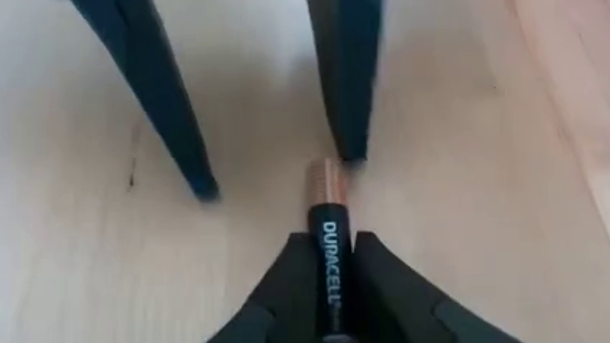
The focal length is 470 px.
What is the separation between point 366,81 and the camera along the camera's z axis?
9.5 centimetres

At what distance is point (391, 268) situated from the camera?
0.279ft

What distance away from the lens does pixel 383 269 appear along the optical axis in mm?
84

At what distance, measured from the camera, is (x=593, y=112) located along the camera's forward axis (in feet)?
0.34

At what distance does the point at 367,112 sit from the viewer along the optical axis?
0.10m

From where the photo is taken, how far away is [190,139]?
95 millimetres
